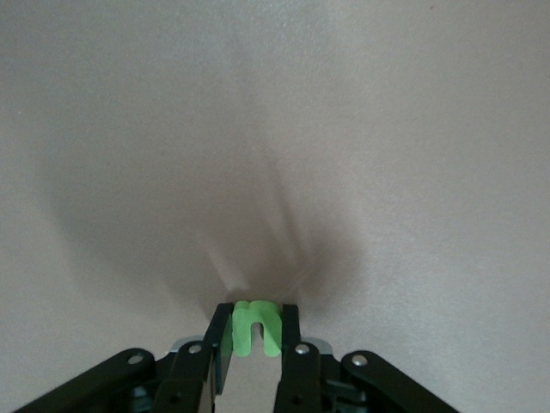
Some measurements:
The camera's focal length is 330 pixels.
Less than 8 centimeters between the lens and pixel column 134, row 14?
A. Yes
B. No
B.
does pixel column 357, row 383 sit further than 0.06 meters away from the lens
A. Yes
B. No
A.
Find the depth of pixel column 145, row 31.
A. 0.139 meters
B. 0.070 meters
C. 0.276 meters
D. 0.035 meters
A.
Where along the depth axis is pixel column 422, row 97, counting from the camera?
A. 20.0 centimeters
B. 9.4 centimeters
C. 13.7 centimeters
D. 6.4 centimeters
C.
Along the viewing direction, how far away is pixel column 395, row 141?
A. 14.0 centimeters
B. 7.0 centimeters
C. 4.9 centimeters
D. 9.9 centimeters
A.
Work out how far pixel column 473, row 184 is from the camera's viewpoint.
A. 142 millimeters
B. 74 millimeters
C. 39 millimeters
A.
